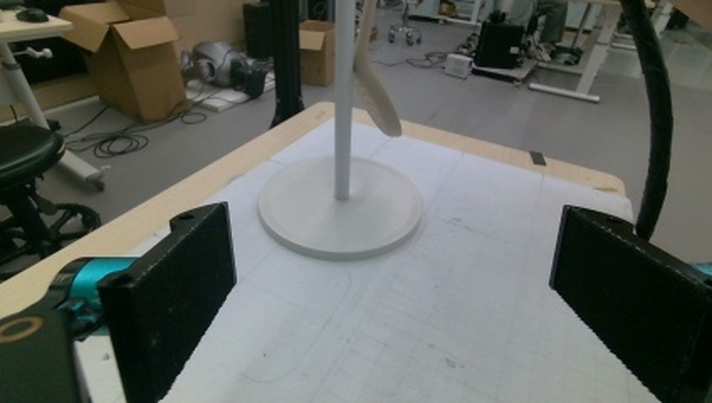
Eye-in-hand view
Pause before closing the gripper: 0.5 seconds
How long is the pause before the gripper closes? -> The pause before the gripper closes is 0.5 seconds.
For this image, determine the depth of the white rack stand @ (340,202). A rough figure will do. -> 463 mm
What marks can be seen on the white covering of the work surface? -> It has faint creases, thin lines and some dark scuffs.
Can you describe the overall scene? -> A white stand with a round base and an upright pole sits on a covered tabletop, with two black gripper fingers in the foreground. Behind it is a cluttered workshop or lab with boxes, cables, desks and a black stool on a grey floor.
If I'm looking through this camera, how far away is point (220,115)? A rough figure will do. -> 2163 mm
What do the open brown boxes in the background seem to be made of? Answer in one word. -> Cardboard
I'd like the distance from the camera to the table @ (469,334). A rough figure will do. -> 330 mm
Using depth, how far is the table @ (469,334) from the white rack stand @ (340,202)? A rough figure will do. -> 217 mm
